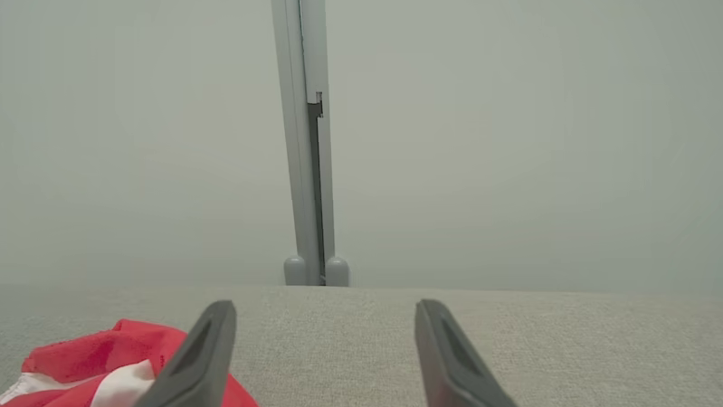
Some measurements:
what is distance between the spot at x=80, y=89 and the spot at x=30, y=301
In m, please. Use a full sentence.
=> The distance separating the spot at x=80, y=89 and the spot at x=30, y=301 is roughly 0.402m.
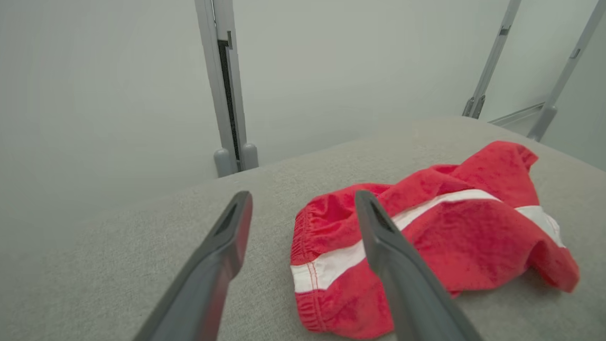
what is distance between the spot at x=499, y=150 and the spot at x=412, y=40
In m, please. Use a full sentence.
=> The distance separating the spot at x=499, y=150 and the spot at x=412, y=40 is roughly 0.713m.
